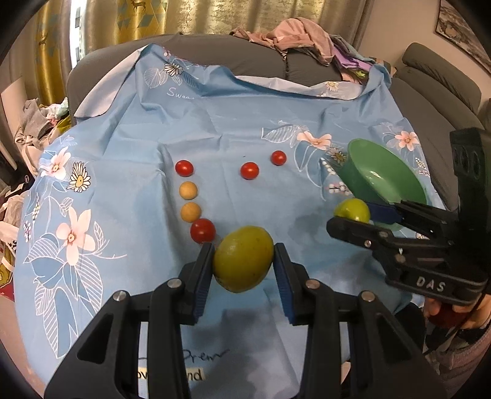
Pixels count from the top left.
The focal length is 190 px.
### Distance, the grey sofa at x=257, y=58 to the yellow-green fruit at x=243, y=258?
65.8 centimetres

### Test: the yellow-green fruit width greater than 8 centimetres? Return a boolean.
false

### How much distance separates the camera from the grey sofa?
50.6 centimetres

